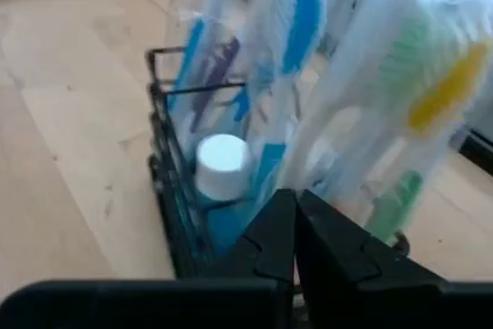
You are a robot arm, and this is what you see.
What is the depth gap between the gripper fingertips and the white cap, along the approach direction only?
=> 4.6 centimetres
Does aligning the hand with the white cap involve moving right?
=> nope
